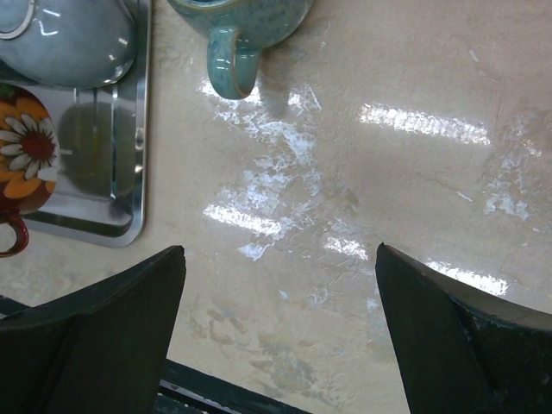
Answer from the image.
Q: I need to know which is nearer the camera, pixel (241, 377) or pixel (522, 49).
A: pixel (522, 49)
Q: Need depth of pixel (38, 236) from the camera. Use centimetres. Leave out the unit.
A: 37.2
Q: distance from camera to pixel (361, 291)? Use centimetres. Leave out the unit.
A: 28.4
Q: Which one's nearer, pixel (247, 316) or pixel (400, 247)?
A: pixel (400, 247)
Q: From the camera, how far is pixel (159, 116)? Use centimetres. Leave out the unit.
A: 30.8
